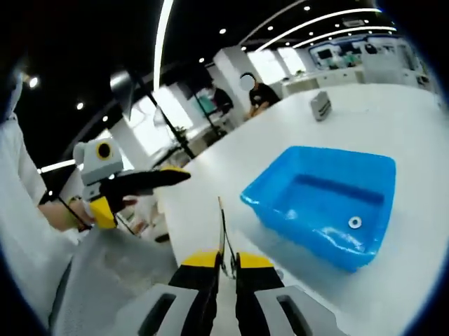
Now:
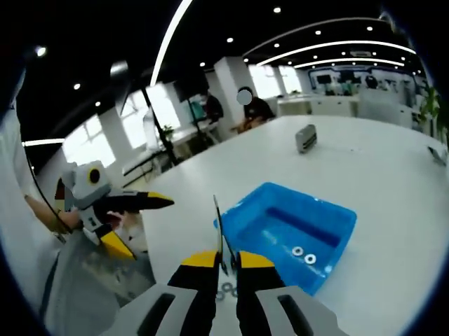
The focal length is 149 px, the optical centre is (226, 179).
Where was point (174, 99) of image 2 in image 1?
[181, 98]
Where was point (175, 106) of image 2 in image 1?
[183, 104]
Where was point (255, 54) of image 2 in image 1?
[251, 40]
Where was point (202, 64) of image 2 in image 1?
[201, 60]
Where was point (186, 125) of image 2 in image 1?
[198, 122]
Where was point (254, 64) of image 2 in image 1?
[252, 51]
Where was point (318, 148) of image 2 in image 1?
[333, 114]
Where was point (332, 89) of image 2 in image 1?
[335, 63]
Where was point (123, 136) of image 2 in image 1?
[137, 143]
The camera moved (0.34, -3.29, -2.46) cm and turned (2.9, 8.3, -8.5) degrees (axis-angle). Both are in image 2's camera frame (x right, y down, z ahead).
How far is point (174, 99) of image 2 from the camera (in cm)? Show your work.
Match in image 1: (181, 98)
Lens distortion: too large to triangulate
Depth by eye ≈ 362.1 cm
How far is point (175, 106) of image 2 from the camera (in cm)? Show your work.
Match in image 1: (183, 104)
Lens distortion: too large to triangulate
Depth by eye ≈ 369.7 cm
